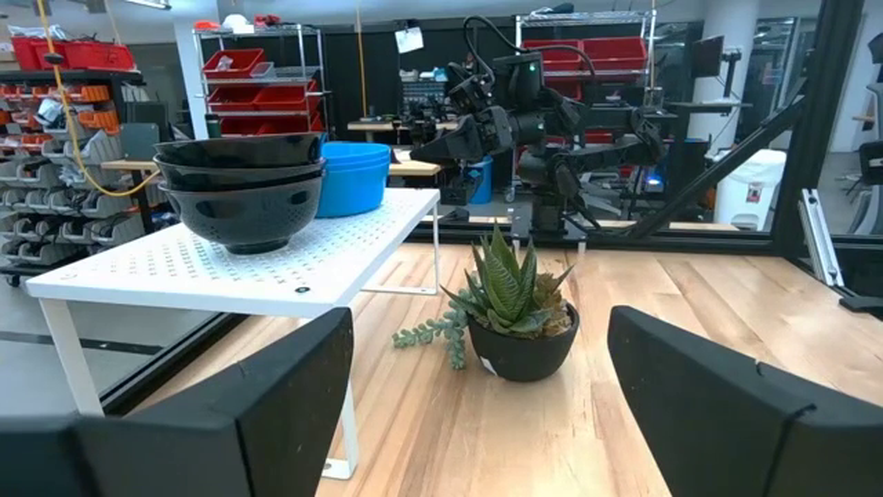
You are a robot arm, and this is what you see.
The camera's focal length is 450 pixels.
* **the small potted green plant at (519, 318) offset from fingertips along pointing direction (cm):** 24.0
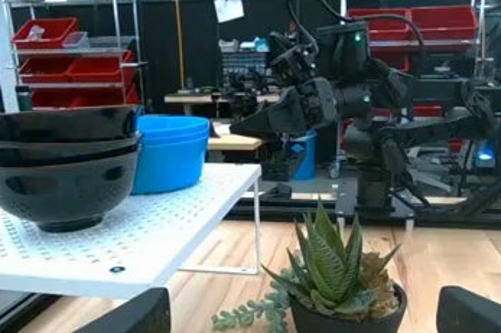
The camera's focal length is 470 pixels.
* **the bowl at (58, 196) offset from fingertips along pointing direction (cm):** 19.7
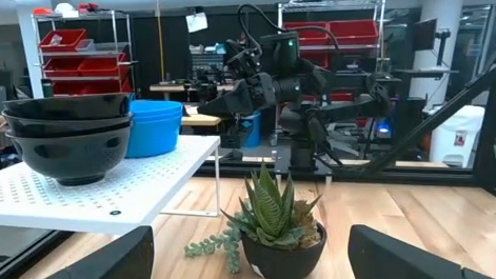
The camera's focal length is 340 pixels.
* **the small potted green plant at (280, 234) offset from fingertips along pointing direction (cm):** 24.2
